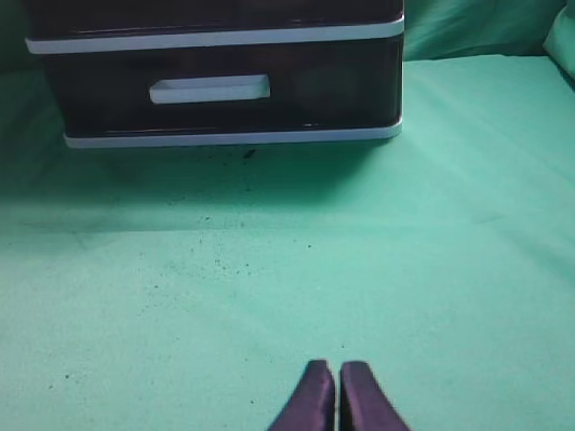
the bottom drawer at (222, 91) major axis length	12in
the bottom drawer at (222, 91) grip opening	3in
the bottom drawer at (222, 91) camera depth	18in
